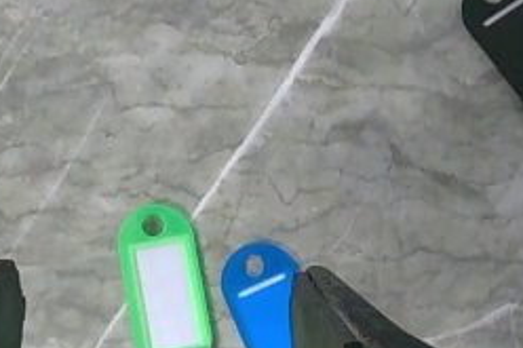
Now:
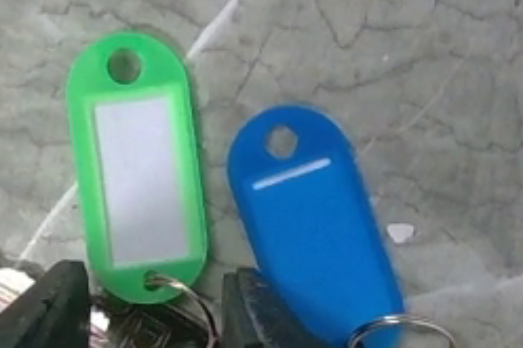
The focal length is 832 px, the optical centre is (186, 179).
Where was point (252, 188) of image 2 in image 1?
[237, 297]
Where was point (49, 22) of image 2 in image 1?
[105, 202]
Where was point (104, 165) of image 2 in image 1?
[143, 288]
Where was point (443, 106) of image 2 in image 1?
[352, 235]
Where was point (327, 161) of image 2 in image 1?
[282, 274]
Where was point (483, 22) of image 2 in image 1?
[370, 182]
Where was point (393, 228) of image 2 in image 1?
hidden
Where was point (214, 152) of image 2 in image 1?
[212, 276]
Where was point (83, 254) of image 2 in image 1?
out of view
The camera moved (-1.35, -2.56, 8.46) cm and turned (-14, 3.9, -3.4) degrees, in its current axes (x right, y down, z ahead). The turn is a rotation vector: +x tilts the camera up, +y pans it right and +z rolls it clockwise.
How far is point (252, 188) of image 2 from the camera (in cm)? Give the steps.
Same point in image 1: (237, 297)
Lens distortion: small
Corrected for the turn = (237, 297) rotated by (14, -3.9, 3.4) degrees = (179, 94)
Shift in y = 94 - 188 = -94 px
Pixels from centre = 94 - 179 = -85 px
Depth = (focal length · move down - pixels from centre · move ahead) / shift = (832 · (-2.56) - (-85) · 8.46) / (-94) = (-2129.92 - (-719.1)) / (-94) = -1410.82 / (-94) = 15.0 cm
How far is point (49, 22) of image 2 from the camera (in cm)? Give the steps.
Same point in image 1: (105, 202)
Lens distortion: small
Corrected for the turn = (105, 202) rotated by (14, -3.9, 3.4) degrees = (49, -12)
Shift in y = -12 - 22 = -34 px
Pixels from centre = -12 - 179 = -191 px
Depth = (focal length · move down - pixels from centre · move ahead) / shift = (832 · (-2.56) - (-191) · 8.46) / (-34) = (-2129.92 - (-1615.86)) / (-34) = -514.06 / (-34) = 15.1 cm
